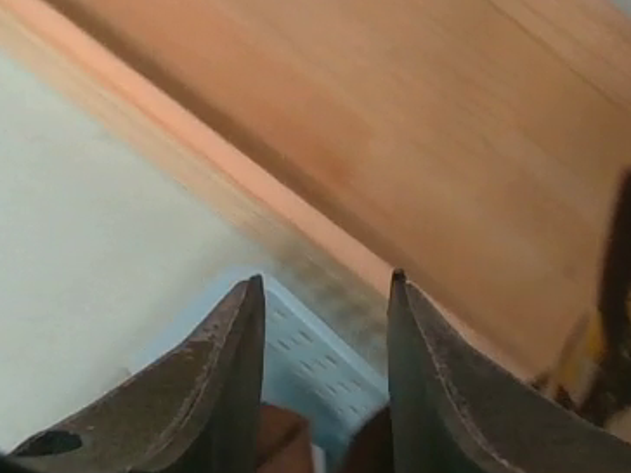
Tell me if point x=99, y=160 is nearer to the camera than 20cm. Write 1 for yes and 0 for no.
0
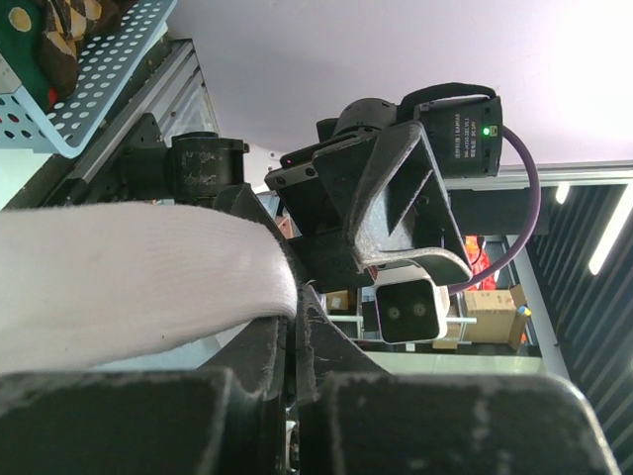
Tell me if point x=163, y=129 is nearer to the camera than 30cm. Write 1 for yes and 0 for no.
0
